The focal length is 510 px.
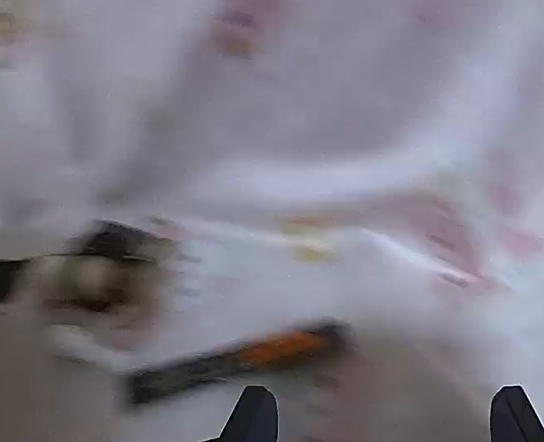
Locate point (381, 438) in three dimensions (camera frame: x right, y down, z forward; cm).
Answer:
(3.8, 7.9, 16.8)

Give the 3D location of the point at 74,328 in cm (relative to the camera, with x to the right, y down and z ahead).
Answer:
(-10.6, 5.3, 24.7)

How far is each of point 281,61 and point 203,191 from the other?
9.2cm

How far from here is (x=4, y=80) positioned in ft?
0.96

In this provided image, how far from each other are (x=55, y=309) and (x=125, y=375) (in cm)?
7.4

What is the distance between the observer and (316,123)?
8.95 inches

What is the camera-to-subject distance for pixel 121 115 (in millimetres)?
273

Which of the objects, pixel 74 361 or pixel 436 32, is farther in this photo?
pixel 74 361

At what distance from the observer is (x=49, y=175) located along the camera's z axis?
1.060ft

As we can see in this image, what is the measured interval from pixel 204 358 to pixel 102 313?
0.07m

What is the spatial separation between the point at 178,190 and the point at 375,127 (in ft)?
0.40

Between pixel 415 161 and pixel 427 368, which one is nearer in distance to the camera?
pixel 427 368

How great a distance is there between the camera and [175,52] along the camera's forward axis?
9.17 inches

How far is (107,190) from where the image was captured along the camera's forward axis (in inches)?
12.20

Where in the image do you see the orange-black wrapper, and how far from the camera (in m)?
[242, 358], 0.206 m

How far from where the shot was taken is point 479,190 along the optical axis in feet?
0.67

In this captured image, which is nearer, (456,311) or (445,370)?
(445,370)

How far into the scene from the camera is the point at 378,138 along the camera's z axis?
219mm
